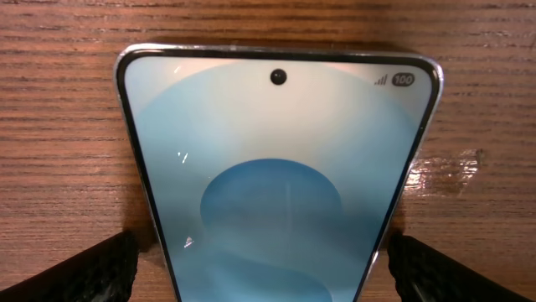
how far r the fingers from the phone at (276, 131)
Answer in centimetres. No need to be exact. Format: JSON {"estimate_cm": 5}
